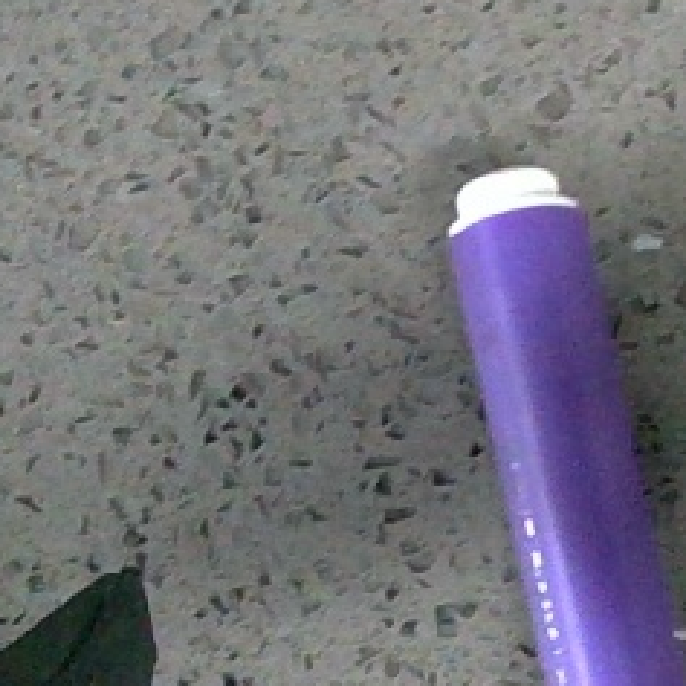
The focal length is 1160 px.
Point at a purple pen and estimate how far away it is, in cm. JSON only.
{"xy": [560, 418], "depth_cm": 12.6}
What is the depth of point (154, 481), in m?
0.139
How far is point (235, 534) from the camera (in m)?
0.138
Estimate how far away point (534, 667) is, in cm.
13.5
